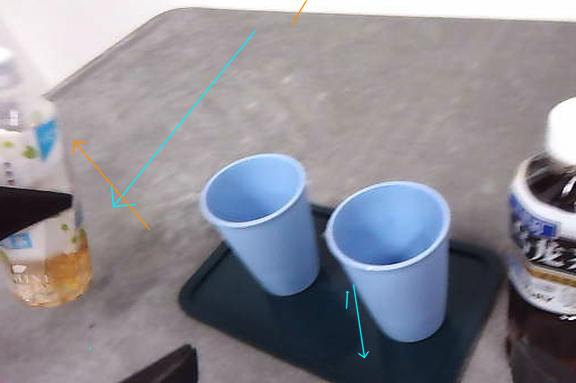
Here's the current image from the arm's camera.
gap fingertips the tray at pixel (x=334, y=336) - 29.4 cm.
